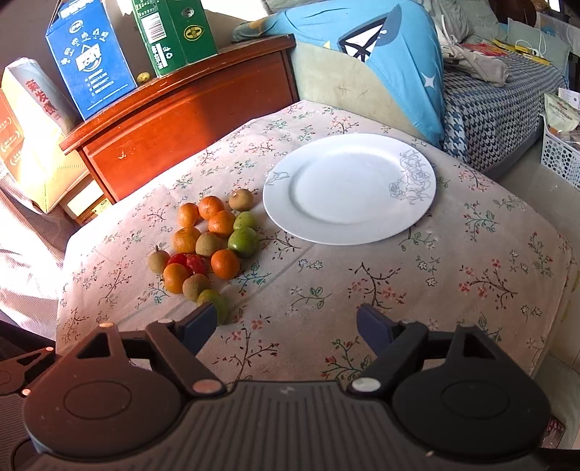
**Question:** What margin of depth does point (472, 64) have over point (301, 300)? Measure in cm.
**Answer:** 13.8 centimeters

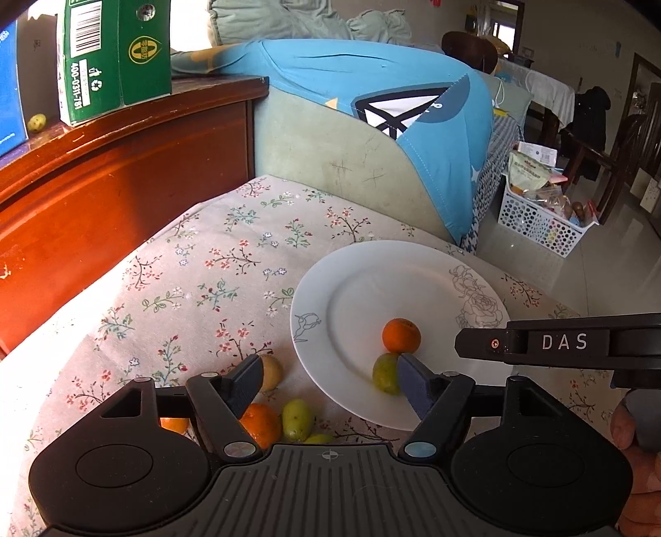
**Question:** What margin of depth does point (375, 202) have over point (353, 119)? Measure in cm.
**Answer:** 5.4 centimeters

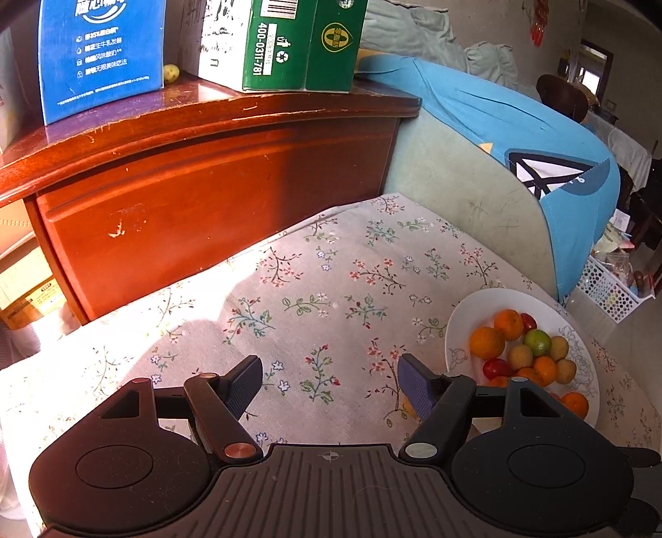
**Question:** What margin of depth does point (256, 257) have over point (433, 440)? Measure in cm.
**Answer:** 26.0 centimeters

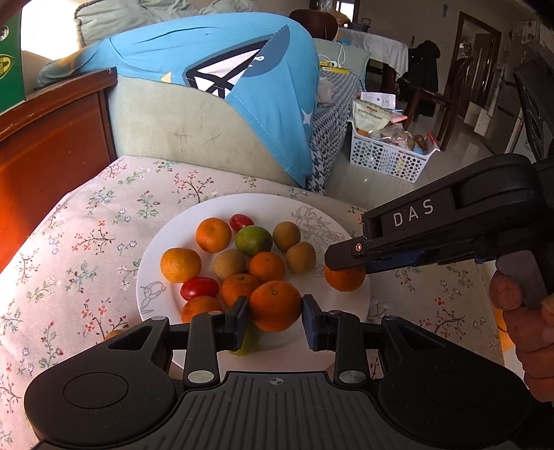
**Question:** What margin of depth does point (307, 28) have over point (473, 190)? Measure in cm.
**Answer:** 132.4 centimeters

